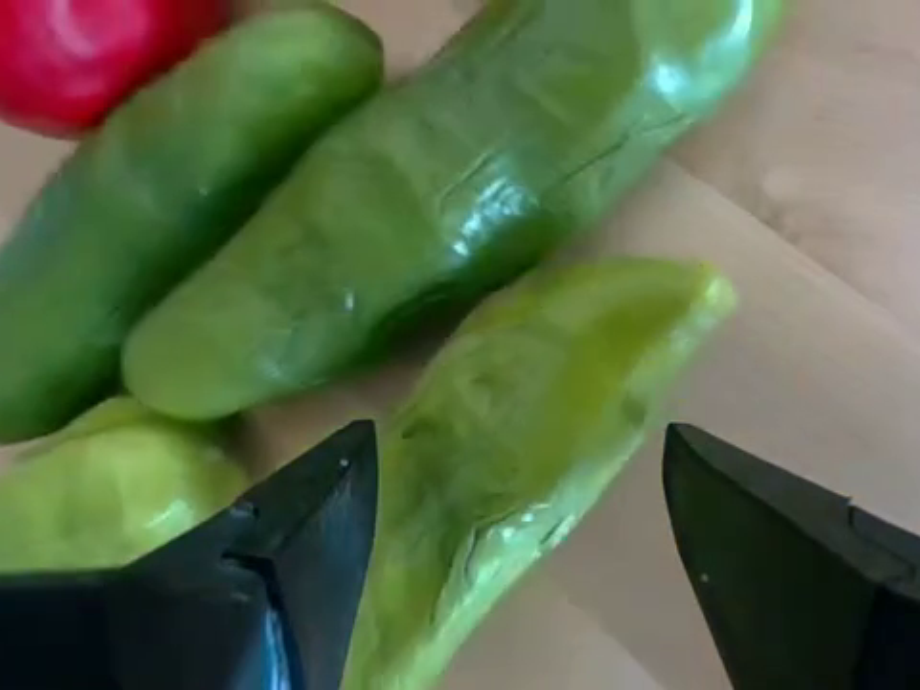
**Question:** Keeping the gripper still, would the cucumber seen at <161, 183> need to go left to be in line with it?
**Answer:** No.

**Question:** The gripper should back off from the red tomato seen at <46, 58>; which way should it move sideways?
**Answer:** right

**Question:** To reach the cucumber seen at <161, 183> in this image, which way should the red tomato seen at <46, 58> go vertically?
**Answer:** down

